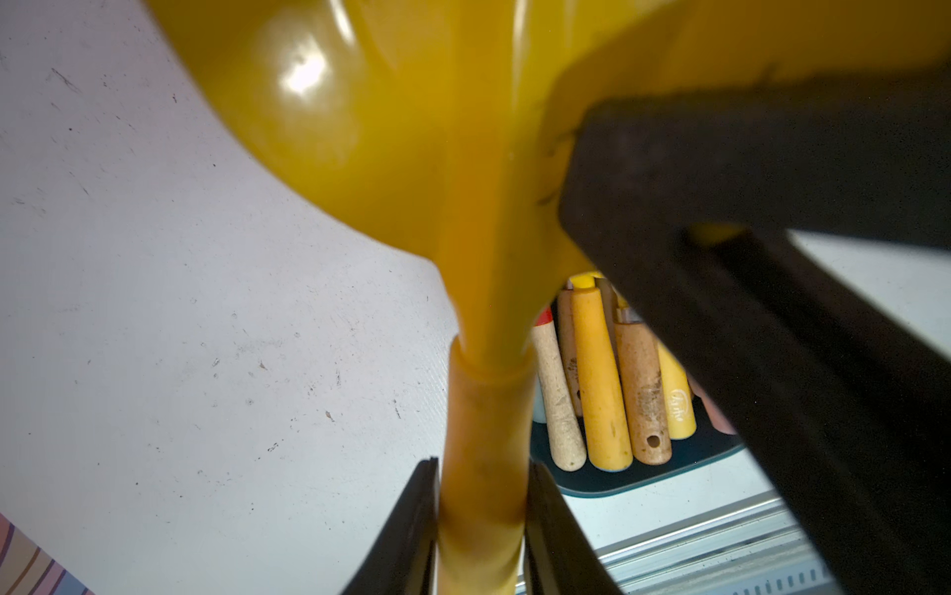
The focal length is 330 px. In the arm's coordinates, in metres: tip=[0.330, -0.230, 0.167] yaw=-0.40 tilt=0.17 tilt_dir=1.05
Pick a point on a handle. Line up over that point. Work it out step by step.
Handle: pixel (639, 360)
Going straight down, the gripper lands at: (477, 480)
Gap right in the picture ≈ 0.093 m
Gap up in the picture ≈ -0.013 m, ignoring height (the point only appears above the landing spot because of the viewpoint)
Picture right, in the arm's axes = (cos(yaw), sin(yaw)) = (cos(-0.40), sin(-0.40)) = (0.921, -0.389)
Picture up, in the arm's axes = (-sin(yaw), cos(yaw)) = (0.389, 0.921)
Move = gap right × picture right + gap up × picture up = 0.093 × (0.921, -0.389) + (-0.013) × (0.389, 0.921) = (0.081, -0.048) m
Goal = tip + move = (0.330, -0.230) + (0.081, -0.048) = (0.411, -0.278) m
Length of the move = √(0.081² + (-0.048)²) = 0.094 m
Lined up to begin with (within 0.02 m)? 0.094 ≥ 0.02, so no
